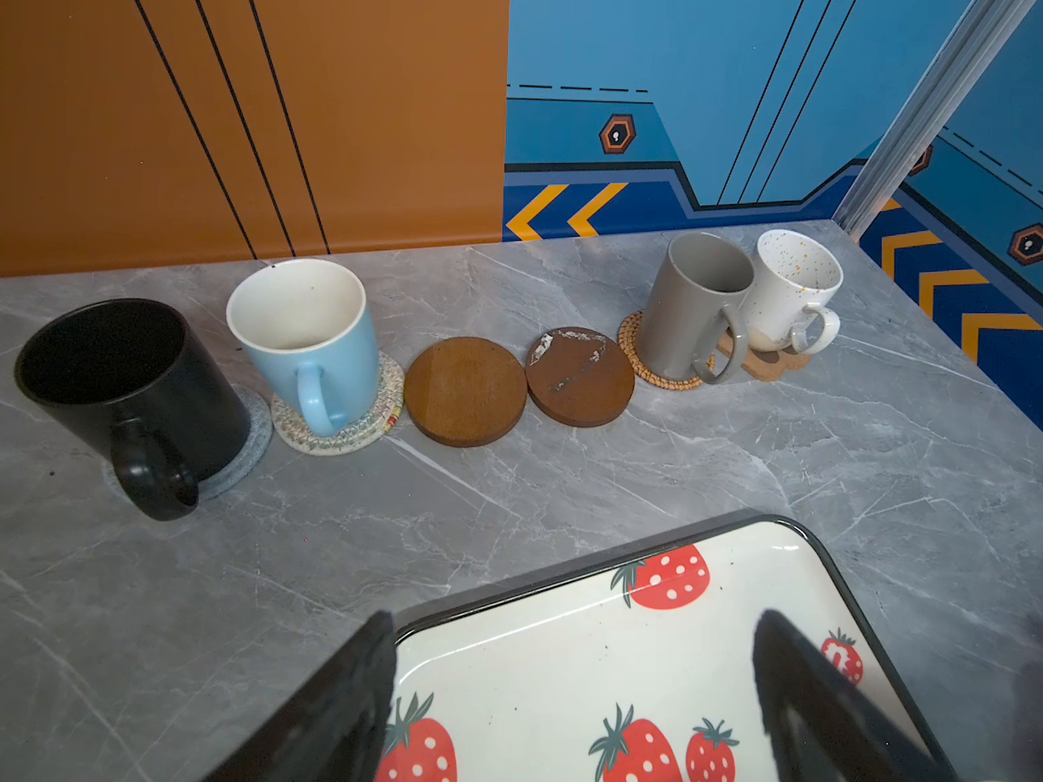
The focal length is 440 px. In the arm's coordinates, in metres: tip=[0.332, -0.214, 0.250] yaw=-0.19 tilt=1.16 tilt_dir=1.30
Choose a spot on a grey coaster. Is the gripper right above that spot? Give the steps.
Grey coaster: pixel (249, 444)
Where the gripper would land: (503, 727)
Error right in the image ~ -0.212 m
Error up in the image ~ 0.166 m
Image right, in the arm's axes = (cos(yaw), sin(yaw)) = (cos(-0.19), sin(-0.19)) = (0.982, -0.189)
Image up, in the arm's axes = (-sin(yaw), cos(yaw)) = (0.189, 0.982)
Move = error right * image right + error up * image up = -0.212 * (0.982, -0.189) + 0.166 * (0.189, 0.982) = (-0.177, 0.203) m
Target = tip + move = (0.332, -0.214) + (-0.177, 0.203) = (0.155, -0.011) m
Distance to move = sqrt((-0.177)**2 + 0.203**2) = 0.269 m
Lined up (within 0.02 m)? 0.269 >= 0.02, so no
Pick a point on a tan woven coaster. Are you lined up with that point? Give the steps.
Tan woven coaster: pixel (643, 362)
Where the gripper would land: (503, 727)
Error right in the image ~ 0.114 m
Error up in the image ~ 0.286 m
Image right, in the arm's axes = (cos(yaw), sin(yaw)) = (cos(-0.19), sin(-0.19)) = (0.982, -0.189)
Image up, in the arm's axes = (-sin(yaw), cos(yaw)) = (0.189, 0.982)
Move = error right * image right + error up * image up = 0.114 * (0.982, -0.189) + 0.286 * (0.189, 0.982) = (0.166, 0.259) m
Target = tip + move = (0.332, -0.214) + (0.166, 0.259) = (0.498, 0.045) m
Distance to move = sqrt(0.166**2 + 0.259**2) = 0.308 m
Lined up (within 0.02 m)? 0.308 >= 0.02, so no
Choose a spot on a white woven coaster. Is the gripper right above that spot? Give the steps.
White woven coaster: pixel (370, 421)
Where the gripper would land: (503, 727)
Error right in the image ~ -0.130 m
Error up in the image ~ 0.194 m
Image right, in the arm's axes = (cos(yaw), sin(yaw)) = (cos(-0.19), sin(-0.19)) = (0.982, -0.189)
Image up, in the arm's axes = (-sin(yaw), cos(yaw)) = (0.189, 0.982)
Move = error right * image right + error up * image up = -0.130 * (0.982, -0.189) + 0.194 * (0.189, 0.982) = (-0.091, 0.215) m
Target = tip + move = (0.332, -0.214) + (-0.091, 0.215) = (0.241, 0.001) m
Distance to move = sqrt((-0.091)**2 + 0.215**2) = 0.233 m
Lined up (within 0.02 m)? 0.233 >= 0.02, so no
